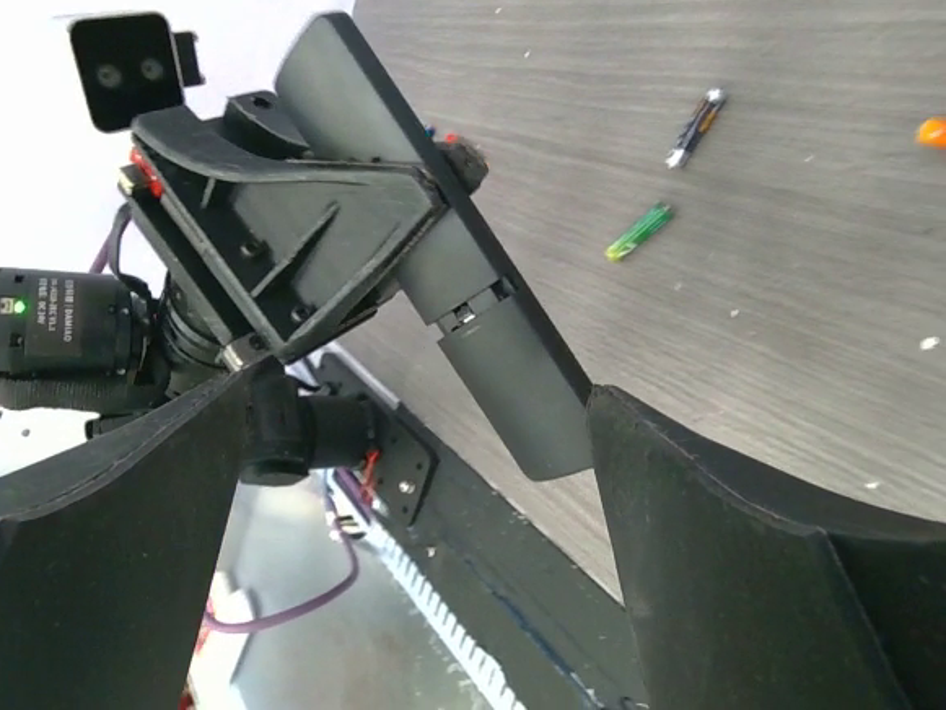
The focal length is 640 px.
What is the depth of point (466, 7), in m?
0.506
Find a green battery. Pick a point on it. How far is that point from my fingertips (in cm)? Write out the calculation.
Where the fingertips would meet: at (415, 395), depth ≈ 14.9 cm
Green battery: at (658, 214), depth ≈ 34.6 cm
Ahead = object depth − fingertip depth = 34.6 − 14.9 = 19.7 cm
Right of the fingertips ≈ 12.9 cm
Down from the fingertips ≈ -7.5 cm
Distance = √(ahead² + right² + down²) = √(19.7² + 12.9² + (-7.5)²) = 24.7 cm
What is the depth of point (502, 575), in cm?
42.6
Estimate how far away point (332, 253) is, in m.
0.205
